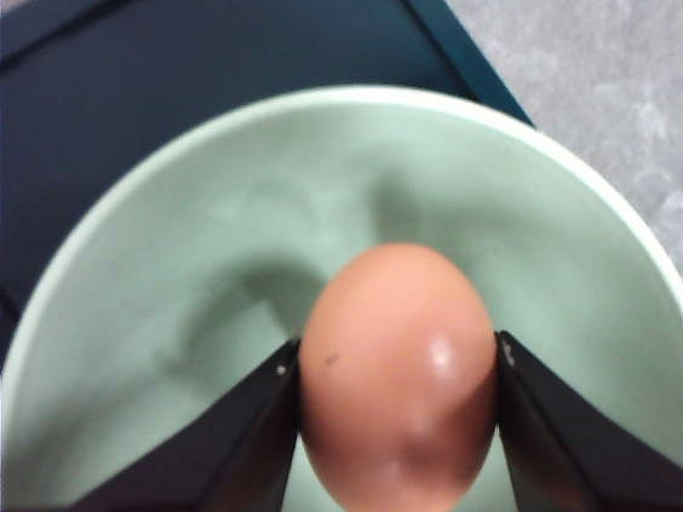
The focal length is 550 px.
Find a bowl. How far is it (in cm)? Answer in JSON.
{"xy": [200, 263], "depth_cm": 13.2}
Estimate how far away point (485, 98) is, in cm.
17.0
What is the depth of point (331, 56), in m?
0.171
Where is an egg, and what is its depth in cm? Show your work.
Pixel: (396, 354)
Edges: (300, 377), (494, 377)
Size in the image = 494 - 300 = 194 px
True size ≈ 3.8 cm
Depth = focal length * true size / size in the image = 550 * 3.8 / 194 = 10.8 cm
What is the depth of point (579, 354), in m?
0.134
